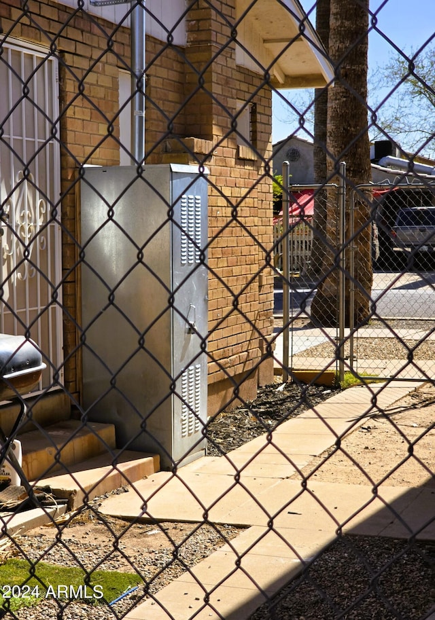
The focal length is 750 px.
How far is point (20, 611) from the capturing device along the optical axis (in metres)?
3.42

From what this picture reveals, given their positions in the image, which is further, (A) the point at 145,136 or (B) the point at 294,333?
(B) the point at 294,333

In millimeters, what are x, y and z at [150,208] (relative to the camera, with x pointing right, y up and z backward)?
(-499, 755, -5586)

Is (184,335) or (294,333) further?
(294,333)

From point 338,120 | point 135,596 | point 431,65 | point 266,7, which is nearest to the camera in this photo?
point 135,596

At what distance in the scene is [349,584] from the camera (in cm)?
361

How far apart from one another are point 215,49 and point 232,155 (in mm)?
1053

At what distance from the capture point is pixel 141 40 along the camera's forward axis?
19.6ft

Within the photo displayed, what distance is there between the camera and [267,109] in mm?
8852

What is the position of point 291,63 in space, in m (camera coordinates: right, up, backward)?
(0.92, 3.08, -9.34)

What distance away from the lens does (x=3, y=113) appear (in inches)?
211

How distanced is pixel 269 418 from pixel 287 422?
0.28m

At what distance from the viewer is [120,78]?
657 cm

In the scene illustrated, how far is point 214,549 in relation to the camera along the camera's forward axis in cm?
419

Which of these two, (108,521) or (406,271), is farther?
(108,521)

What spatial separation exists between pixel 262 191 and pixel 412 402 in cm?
290

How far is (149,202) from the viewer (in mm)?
5586

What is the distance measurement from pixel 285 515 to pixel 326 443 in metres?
1.84

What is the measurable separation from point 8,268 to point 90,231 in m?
0.70

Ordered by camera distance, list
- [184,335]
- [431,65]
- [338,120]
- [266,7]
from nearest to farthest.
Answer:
[184,335], [266,7], [338,120], [431,65]

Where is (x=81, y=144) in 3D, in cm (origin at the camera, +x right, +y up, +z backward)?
(-108, 131, -591)

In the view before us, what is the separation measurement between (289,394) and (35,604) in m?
5.09

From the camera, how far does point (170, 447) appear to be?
563 cm
